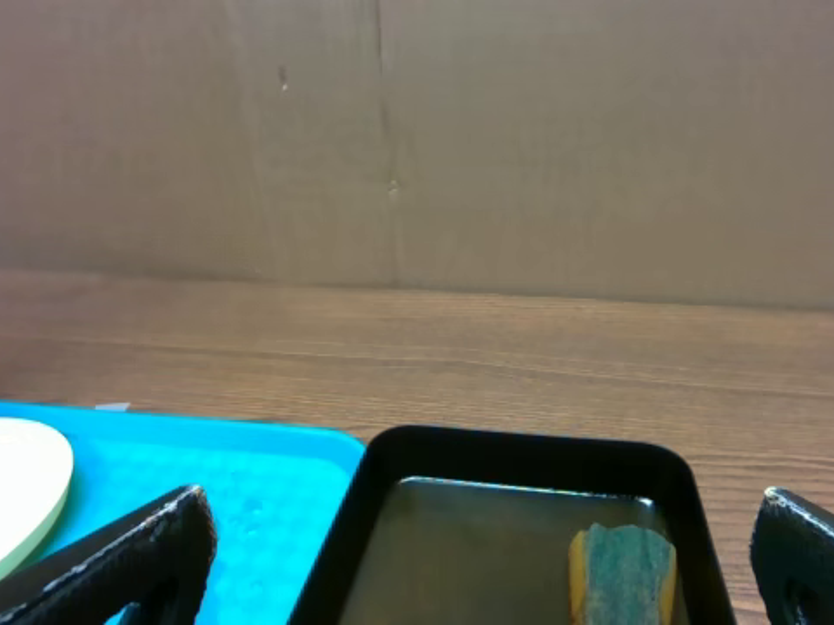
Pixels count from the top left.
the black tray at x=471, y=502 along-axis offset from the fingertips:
19 cm
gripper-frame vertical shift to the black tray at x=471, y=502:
down: 18 cm
